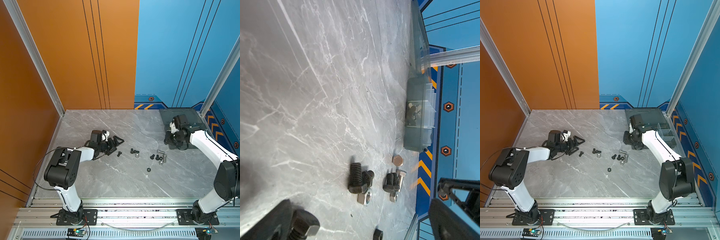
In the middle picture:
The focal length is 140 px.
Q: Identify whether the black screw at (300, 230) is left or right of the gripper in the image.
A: That's left.
